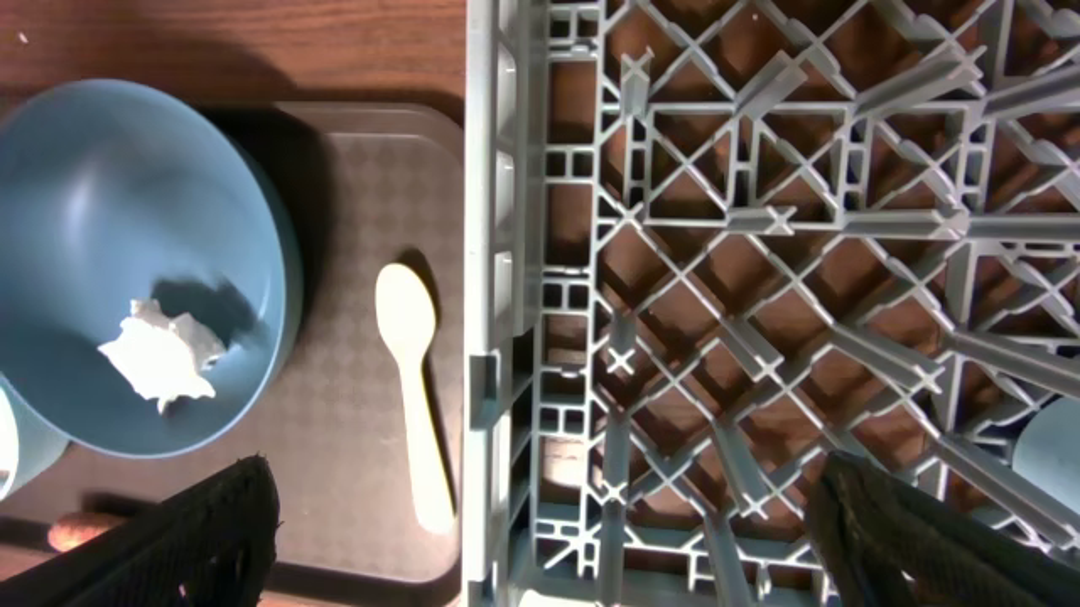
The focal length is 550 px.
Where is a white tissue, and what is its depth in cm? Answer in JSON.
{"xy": [162, 351], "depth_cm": 30.6}
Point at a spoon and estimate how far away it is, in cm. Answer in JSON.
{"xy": [402, 297], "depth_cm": 30.2}
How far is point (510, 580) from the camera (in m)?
0.275
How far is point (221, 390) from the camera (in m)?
0.328
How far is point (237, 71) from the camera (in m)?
0.315
